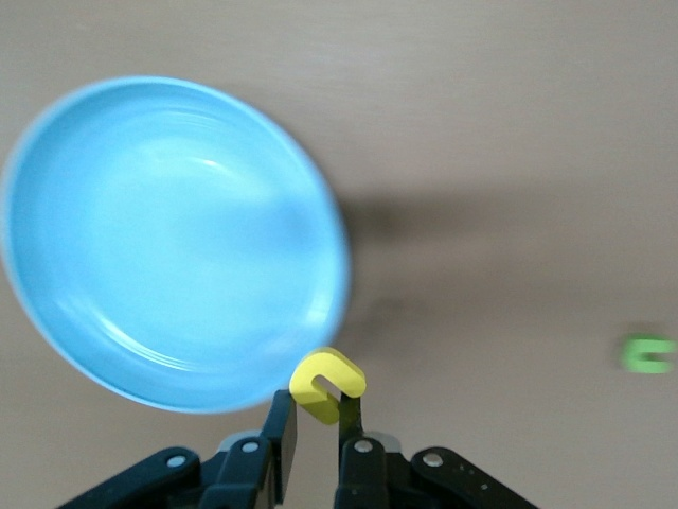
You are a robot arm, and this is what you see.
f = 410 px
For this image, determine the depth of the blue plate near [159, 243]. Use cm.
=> 24.8
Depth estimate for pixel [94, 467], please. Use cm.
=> 30.9
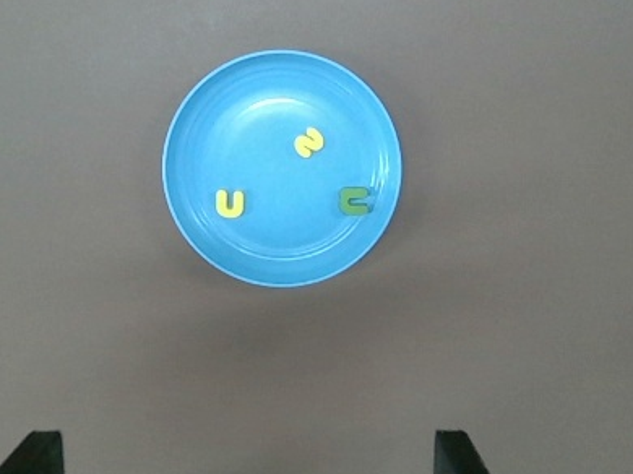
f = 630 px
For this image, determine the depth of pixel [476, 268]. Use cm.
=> 57.1
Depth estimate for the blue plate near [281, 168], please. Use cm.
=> 53.6
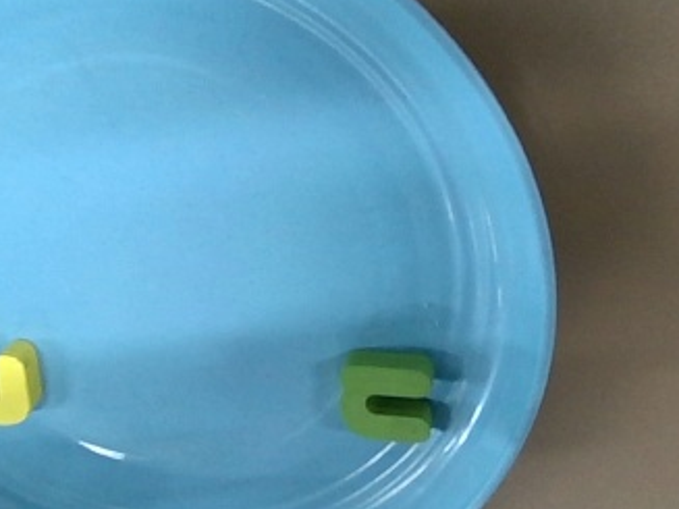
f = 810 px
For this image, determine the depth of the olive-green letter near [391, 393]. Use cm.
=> 20.3
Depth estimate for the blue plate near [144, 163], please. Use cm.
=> 19.0
